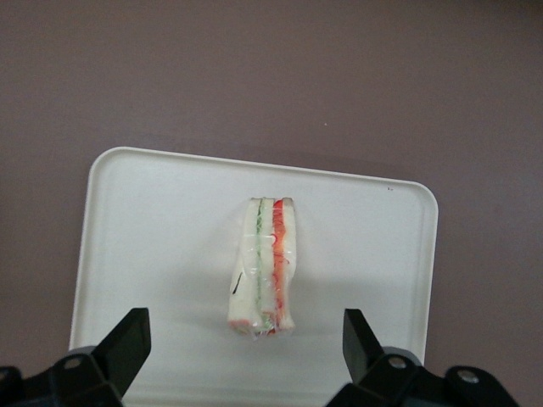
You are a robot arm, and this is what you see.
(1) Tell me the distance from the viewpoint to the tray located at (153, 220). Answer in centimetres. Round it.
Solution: 35 cm
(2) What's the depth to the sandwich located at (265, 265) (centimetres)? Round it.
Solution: 29 cm
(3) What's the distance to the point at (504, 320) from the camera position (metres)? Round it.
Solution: 0.39 m
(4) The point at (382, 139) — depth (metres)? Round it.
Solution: 0.38 m
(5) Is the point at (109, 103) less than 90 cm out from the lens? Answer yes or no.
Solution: yes
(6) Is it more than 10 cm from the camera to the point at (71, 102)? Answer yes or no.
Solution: yes
